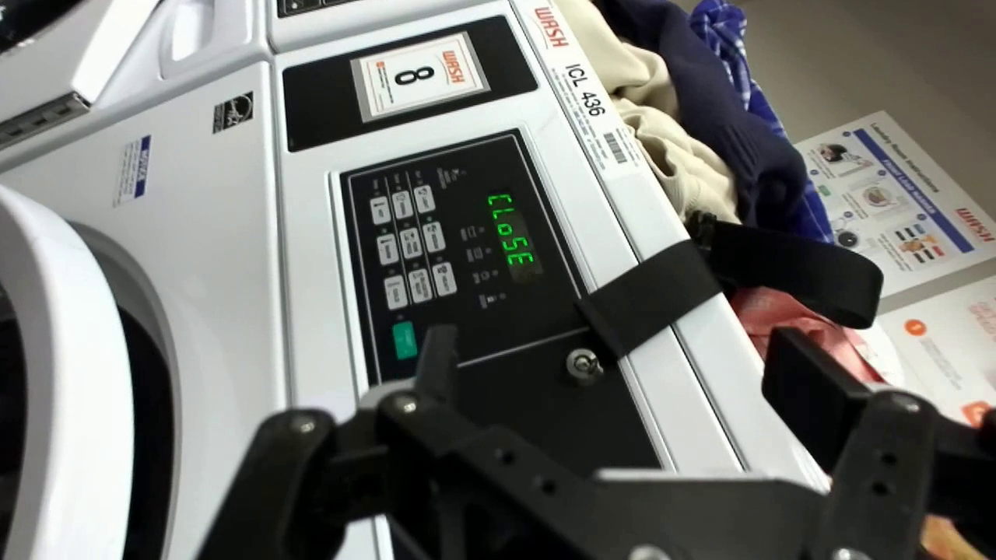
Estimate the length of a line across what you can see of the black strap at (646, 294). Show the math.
Physical size ≈ 3.9 cm
Edges: (630, 269), (667, 326)
Size in pixels = √((667 − 630)² + (326 − 269)²) = 68 px
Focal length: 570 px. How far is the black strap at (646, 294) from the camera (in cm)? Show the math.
Distance from the camera = focal length × physical size / size in pixels = 570 × 3.9 / 68 = 32.7 cm
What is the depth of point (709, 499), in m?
0.091
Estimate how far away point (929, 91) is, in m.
1.459
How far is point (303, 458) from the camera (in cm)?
9.7
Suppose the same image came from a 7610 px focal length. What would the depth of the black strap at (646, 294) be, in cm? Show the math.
Distance from the camera = focal length × physical size / size in pixels = 7610 × 3.9 / 68 = 436.5 cm
